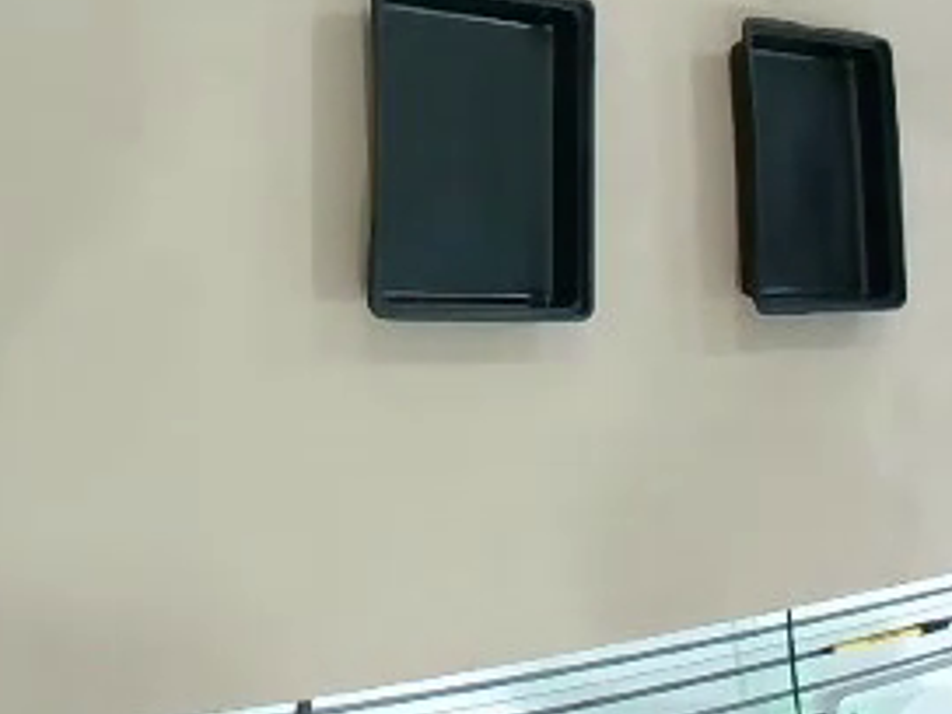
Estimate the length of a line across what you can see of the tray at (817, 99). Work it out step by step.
True size ≈ 18.9 cm
Opposite edges: (813, 30), (824, 310)
Size in pixels = √((824 − 813)² + (310 − 30)²) = 280 px
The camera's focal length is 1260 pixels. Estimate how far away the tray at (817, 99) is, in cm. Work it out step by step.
Depth = focal length × true size ÷ size in pixels = 1260 × 18.9 ÷ 280 = 85.0 cm
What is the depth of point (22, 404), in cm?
60.2
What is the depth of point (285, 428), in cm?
66.4
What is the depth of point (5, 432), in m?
0.598
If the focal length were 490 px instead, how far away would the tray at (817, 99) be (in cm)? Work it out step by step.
Depth = focal length × true size ÷ size in pixels = 490 × 18.9 ÷ 280 = 33.1 cm
